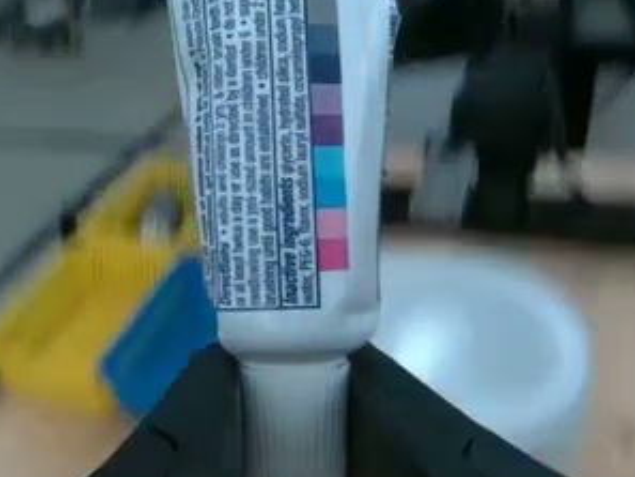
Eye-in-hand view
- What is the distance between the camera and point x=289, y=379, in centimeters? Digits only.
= 9.3
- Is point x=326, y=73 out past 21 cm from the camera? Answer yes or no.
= no
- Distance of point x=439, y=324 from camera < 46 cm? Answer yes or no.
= yes
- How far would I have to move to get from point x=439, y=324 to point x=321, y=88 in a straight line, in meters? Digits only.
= 0.179
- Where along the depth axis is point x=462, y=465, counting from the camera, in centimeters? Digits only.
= 6.9
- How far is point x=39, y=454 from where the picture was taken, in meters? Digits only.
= 0.475
